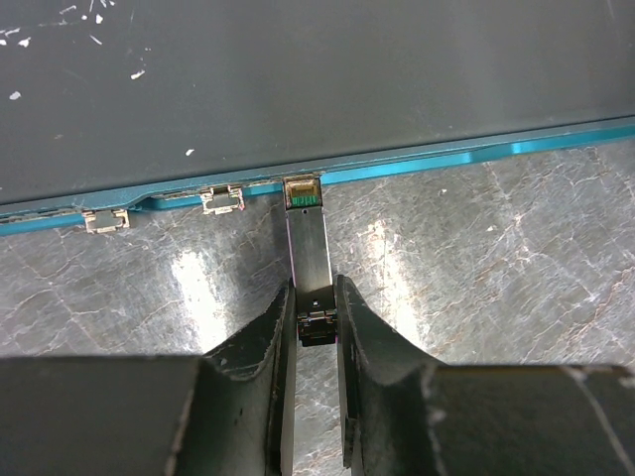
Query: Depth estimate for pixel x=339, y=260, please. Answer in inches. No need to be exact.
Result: 6
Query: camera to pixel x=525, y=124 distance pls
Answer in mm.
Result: 117
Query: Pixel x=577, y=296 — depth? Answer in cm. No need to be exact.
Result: 17
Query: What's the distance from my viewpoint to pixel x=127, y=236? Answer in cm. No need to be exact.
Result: 15
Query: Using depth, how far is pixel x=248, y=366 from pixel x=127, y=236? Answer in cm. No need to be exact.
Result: 10
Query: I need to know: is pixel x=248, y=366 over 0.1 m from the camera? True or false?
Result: false
